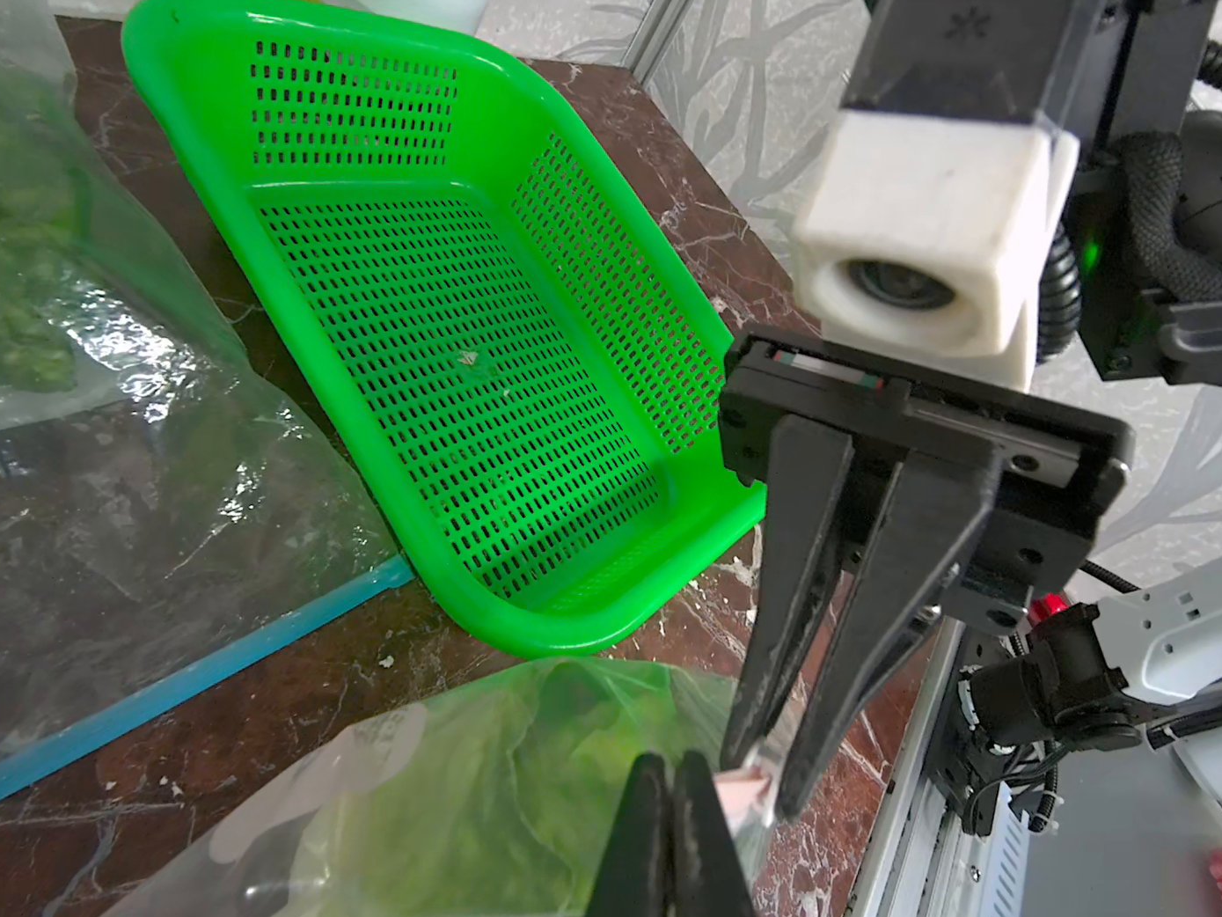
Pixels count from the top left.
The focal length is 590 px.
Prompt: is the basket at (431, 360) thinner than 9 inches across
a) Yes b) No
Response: b

